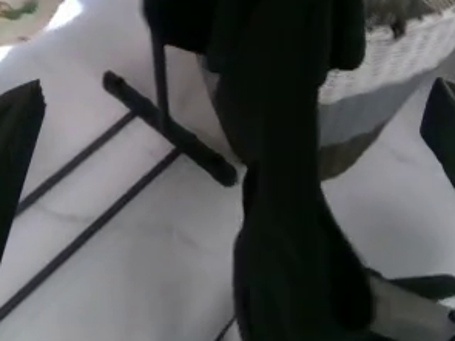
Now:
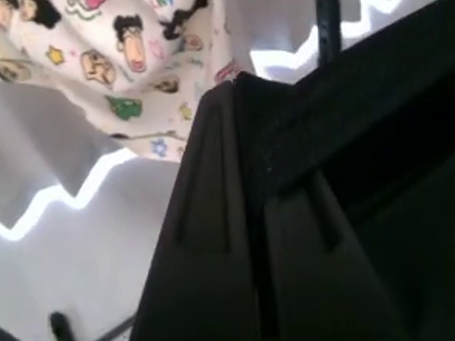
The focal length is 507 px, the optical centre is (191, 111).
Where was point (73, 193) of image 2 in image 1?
out of view
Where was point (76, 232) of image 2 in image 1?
out of view
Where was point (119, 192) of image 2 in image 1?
out of view
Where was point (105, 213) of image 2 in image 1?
out of view
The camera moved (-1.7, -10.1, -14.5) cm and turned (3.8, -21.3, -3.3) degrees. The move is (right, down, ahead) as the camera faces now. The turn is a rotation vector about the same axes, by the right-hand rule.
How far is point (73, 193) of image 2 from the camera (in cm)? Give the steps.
Same point in image 1: out of view, so can't triangulate
Depth ≈ 137.0 cm
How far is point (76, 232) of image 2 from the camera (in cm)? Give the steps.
Same point in image 1: out of view, so can't triangulate
Depth ≈ 132.3 cm
